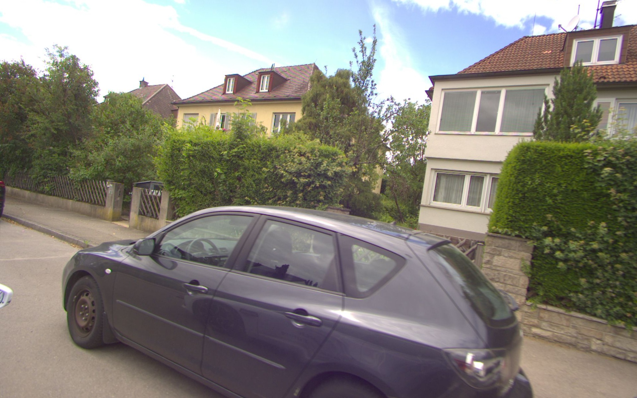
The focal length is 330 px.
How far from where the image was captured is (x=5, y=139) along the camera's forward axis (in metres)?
13.3

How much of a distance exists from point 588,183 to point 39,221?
39.1ft

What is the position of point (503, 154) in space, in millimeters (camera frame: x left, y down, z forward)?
(-6546, -1853, 11706)

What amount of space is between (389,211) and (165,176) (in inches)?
671

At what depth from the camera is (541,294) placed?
174 inches

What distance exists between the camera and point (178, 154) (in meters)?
8.36

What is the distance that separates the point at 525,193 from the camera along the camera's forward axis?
14.7ft

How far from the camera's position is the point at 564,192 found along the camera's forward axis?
424 cm

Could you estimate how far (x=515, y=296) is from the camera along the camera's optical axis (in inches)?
179

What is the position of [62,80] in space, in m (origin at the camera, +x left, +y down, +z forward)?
(8.92, -4.25, 11.36)

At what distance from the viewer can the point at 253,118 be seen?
7827 millimetres

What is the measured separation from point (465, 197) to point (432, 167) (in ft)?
5.53

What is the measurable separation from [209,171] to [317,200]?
9.81 feet

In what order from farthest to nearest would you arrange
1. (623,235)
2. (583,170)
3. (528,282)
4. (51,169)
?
(51,169), (528,282), (583,170), (623,235)

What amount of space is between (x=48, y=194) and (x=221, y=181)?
32.6 feet

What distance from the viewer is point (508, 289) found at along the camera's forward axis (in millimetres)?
4603

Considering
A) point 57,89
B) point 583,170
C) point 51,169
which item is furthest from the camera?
point 51,169

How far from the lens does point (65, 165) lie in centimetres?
1245

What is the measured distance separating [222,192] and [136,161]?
6.28 meters

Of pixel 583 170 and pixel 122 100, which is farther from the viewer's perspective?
pixel 122 100

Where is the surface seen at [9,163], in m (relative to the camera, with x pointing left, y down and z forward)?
(14.34, -1.97, 15.13)

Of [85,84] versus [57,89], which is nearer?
[57,89]
